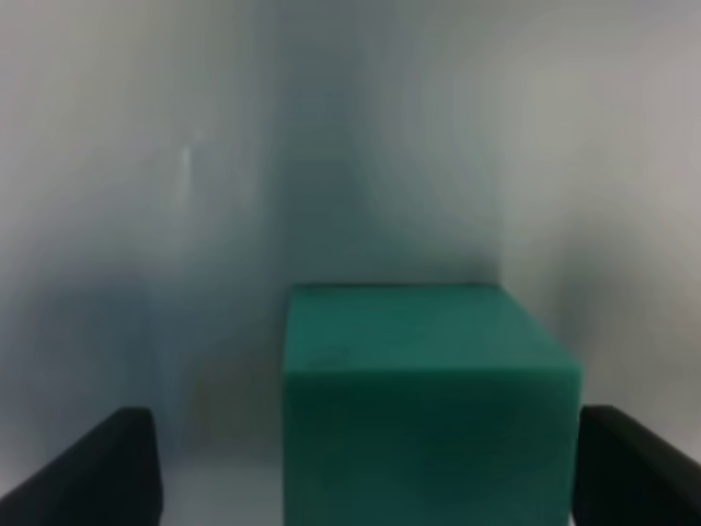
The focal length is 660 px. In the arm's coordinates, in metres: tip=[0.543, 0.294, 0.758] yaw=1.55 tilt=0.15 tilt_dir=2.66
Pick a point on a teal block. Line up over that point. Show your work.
Teal block: at (432, 399)
Spot straight below the gripper: (374, 429)
Error right in the image ≈ 0.006 m
Error up in the image ≈ 0.018 m
Image right, in the arm's axes = (cos(yaw), sin(yaw)) = (cos(1.55), sin(1.55)) = (0.021, 1.000)
Image up, in the arm's axes = (-sin(yaw), cos(yaw)) = (-1.000, 0.021)
Move = error right * image right + error up * image up = 0.006 * (0.021, 1.000) + 0.018 * (-1.000, 0.021) = (-0.018, 0.006) m
Target = tip + move = (0.543, 0.294) + (-0.018, 0.006) = (0.525, 0.300) m
Distance to move = sqrt((-0.018)^2 + 0.006^2) = 0.019 m
Lined up to begin with (within 0.02 m)? 0.019 < 0.02, so yes
